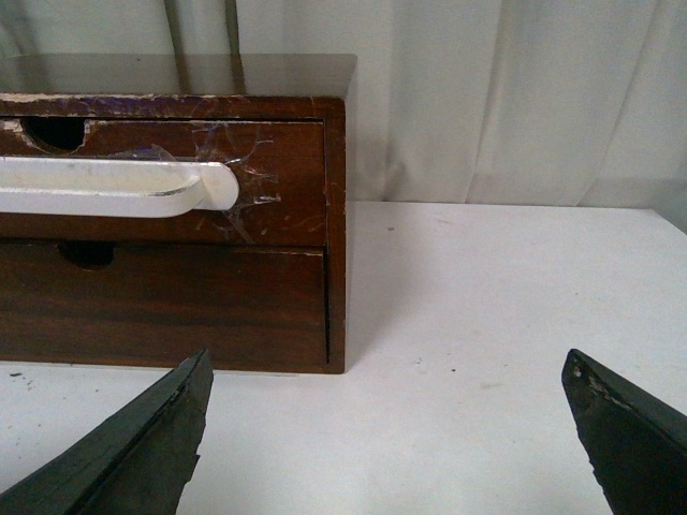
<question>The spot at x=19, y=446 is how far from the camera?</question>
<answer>29.3 cm</answer>
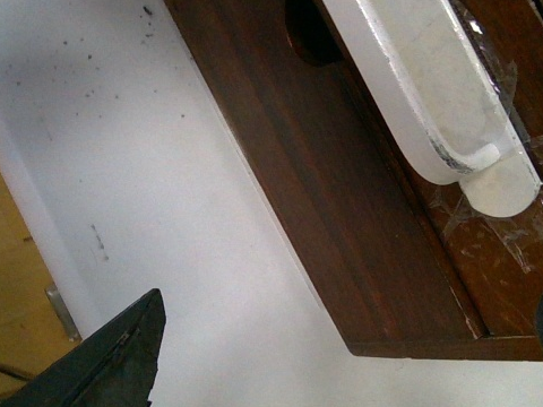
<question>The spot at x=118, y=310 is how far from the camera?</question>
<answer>24.5 cm</answer>
